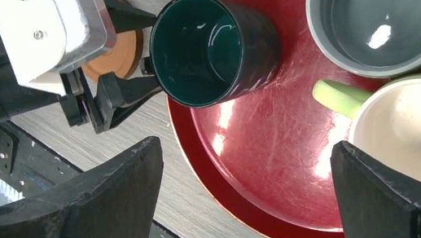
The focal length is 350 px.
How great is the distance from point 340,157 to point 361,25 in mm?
188

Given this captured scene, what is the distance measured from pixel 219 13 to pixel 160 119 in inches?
6.38

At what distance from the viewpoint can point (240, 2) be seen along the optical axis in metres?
0.338

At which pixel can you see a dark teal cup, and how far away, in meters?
(209, 50), 0.340 meters

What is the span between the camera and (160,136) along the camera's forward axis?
431 mm

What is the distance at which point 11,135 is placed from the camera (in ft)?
1.928

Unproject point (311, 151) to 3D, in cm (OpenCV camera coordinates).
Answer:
(9.6, 3.1, 32.8)

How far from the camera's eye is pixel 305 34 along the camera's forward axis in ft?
1.016

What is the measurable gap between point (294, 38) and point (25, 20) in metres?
0.215

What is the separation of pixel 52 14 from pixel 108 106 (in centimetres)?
7.4

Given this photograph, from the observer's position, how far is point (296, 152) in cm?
33.6

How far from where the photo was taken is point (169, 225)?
45.1 cm

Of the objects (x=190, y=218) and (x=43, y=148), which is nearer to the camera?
(x=190, y=218)

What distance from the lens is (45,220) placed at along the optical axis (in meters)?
0.070

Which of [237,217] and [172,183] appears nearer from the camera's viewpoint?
[237,217]

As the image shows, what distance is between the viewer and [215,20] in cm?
32.2

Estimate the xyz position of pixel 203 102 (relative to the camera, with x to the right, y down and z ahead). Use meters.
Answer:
(-0.004, -0.013, 0.289)

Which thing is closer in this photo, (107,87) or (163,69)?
(107,87)
